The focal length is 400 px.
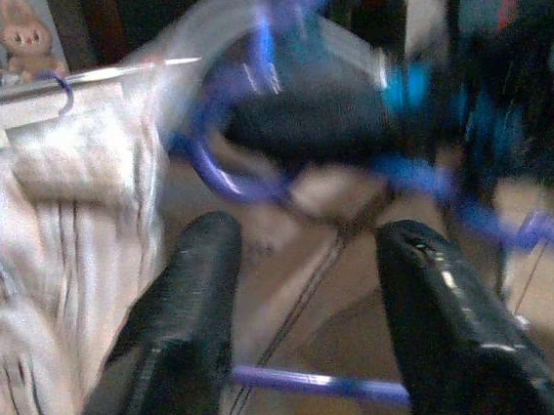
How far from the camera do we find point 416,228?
86mm

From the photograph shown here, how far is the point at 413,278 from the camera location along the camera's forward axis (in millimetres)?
76

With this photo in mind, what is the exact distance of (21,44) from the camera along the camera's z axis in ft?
3.128

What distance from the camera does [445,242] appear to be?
0.081 meters

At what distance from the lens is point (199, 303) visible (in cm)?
6.7

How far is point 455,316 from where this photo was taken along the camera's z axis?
0.211 ft

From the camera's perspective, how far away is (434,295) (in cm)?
6.9
